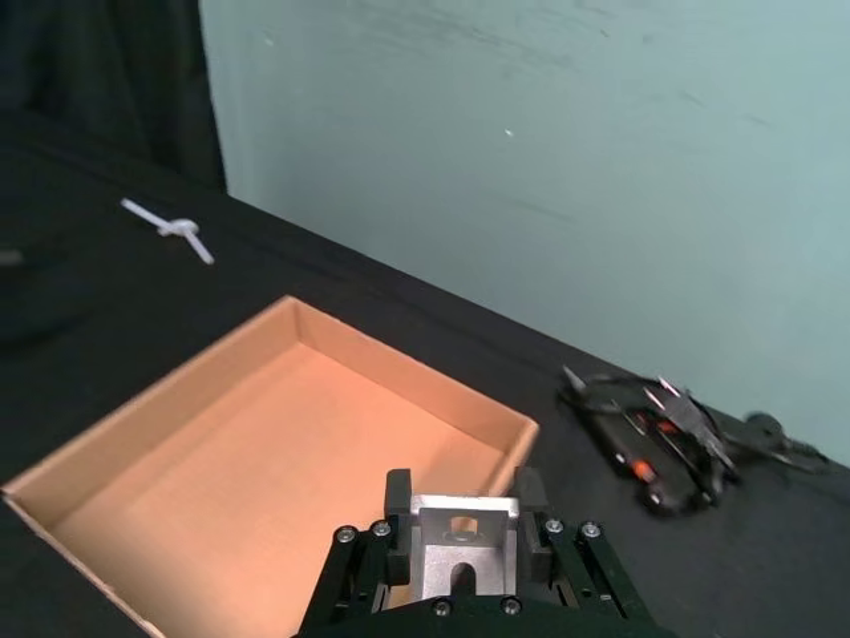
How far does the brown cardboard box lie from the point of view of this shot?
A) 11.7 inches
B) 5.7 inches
A
